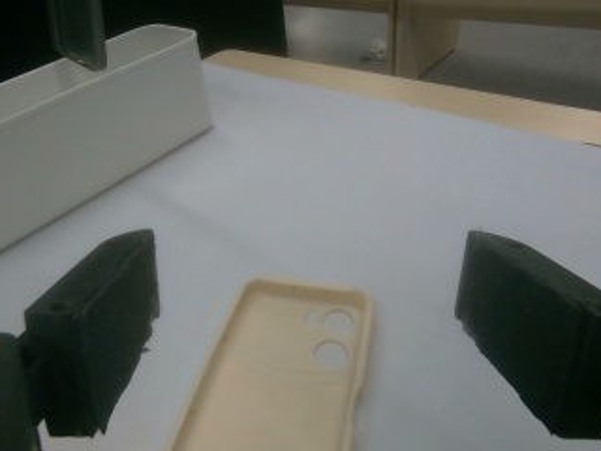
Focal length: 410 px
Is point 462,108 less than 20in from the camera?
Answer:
yes
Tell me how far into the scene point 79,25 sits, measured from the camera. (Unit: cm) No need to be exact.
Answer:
approximately 32cm
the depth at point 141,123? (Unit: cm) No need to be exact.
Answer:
approximately 36cm
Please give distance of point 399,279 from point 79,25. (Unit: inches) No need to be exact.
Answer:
approximately 12in
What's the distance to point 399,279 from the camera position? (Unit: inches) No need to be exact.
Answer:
approximately 10in
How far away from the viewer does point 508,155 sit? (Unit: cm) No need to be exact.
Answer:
approximately 34cm
